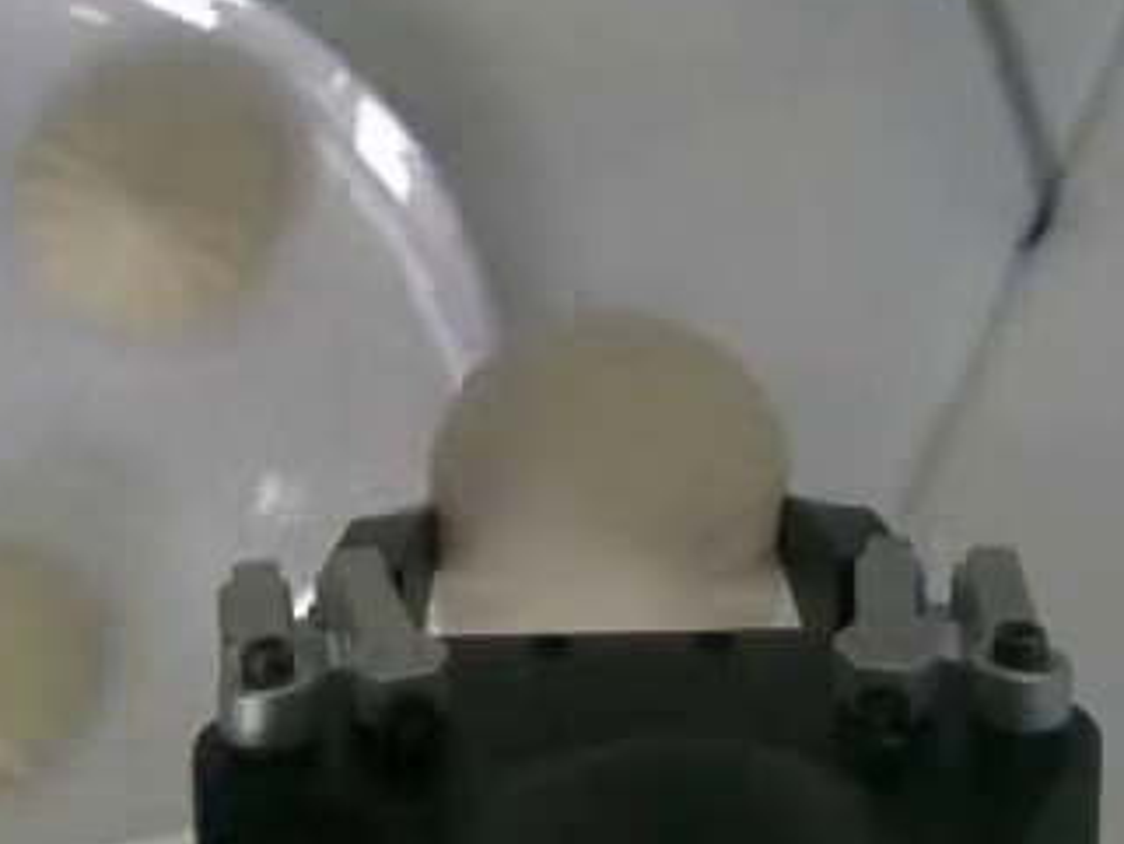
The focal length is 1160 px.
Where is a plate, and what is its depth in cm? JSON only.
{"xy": [383, 180], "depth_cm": 39.6}
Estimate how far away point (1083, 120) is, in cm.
51.1
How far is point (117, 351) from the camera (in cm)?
38.5
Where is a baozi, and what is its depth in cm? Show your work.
Pixel: (607, 467)
Edges: (432, 472), (789, 472)
Size in the image = 789 - 432 = 357 px
Physical size ≈ 7.3 cm
Distance = focal length · physical size / size in the image = 1160 · 7.3 / 357 = 23.7 cm
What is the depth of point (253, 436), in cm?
40.3
